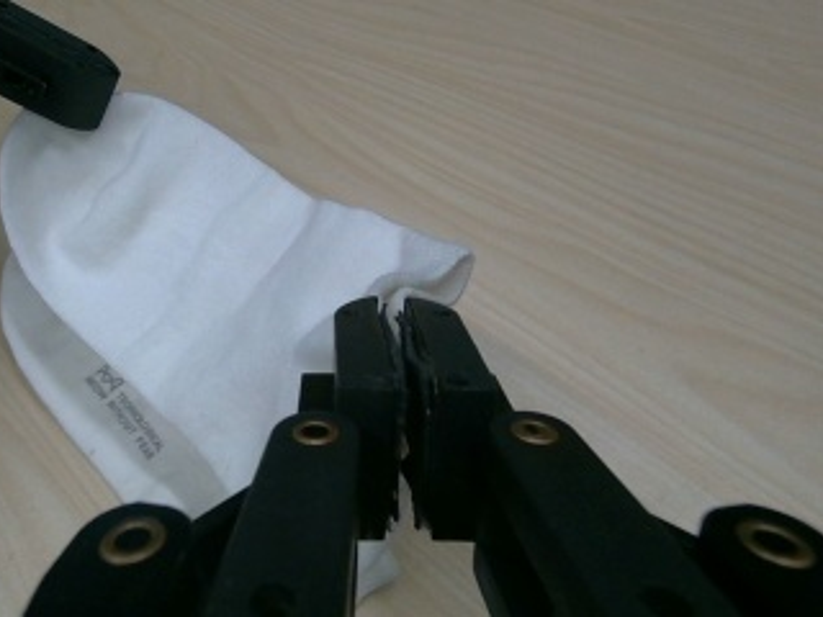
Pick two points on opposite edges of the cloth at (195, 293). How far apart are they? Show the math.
Real size: about 11.6 cm
Edges: (105, 476), (260, 162)
Size in the image = sqrt((260 - 105)^2 + (476 - 162)^2) = 350 px
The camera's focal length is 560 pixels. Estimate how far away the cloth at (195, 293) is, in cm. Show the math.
Distance from the camera = focal length * real size / size in the image = 560 * 11.6 / 350 = 18.6 cm
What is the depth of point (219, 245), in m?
0.175
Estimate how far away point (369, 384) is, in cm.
7.9
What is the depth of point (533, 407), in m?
0.186
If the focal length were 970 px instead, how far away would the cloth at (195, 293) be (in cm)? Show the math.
Distance from the camera = focal length * real size / size in the image = 970 * 11.6 / 350 = 32.1 cm
